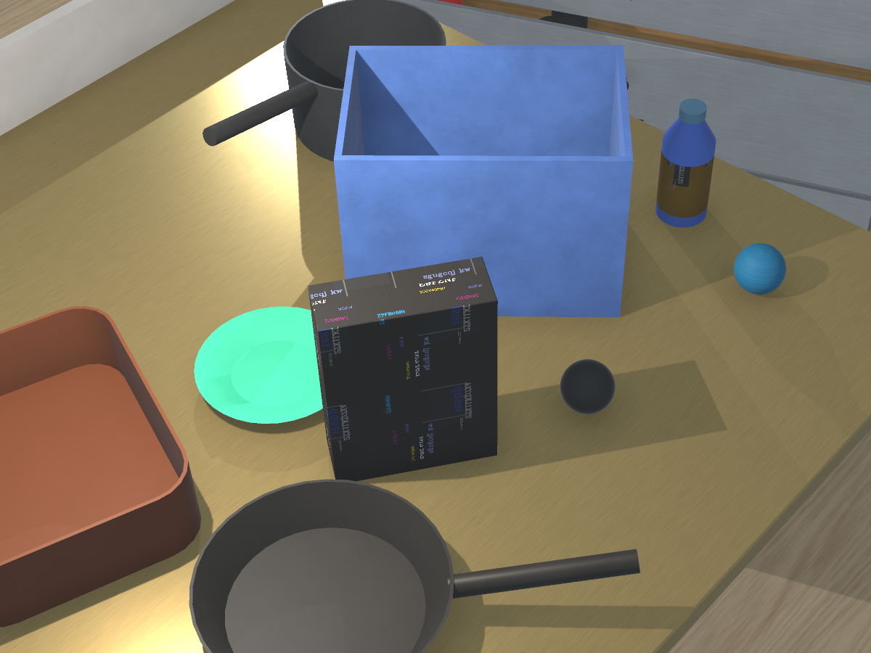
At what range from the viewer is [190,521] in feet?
4.657

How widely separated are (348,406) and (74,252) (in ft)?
1.653

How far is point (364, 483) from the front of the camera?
4.672ft

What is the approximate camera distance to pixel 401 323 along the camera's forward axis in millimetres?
1341

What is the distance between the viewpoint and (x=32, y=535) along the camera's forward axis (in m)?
1.444

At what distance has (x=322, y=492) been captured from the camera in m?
1.429

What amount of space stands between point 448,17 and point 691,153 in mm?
972

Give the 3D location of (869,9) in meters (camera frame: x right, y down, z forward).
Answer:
(0.662, -0.484, 2.264)

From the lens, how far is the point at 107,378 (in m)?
1.589

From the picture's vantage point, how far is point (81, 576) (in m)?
1.379

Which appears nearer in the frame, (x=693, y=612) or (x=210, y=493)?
(x=693, y=612)

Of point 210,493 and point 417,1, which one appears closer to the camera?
point 210,493

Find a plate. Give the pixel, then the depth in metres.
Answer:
(261, 366), 1.593 metres

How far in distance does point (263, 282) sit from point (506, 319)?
11.10 inches

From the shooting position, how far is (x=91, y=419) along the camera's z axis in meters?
1.548

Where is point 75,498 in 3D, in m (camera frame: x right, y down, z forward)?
(-0.357, 0.171, 1.475)

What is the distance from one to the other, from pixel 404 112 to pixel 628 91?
2.967 ft

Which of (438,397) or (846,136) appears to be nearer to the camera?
(438,397)
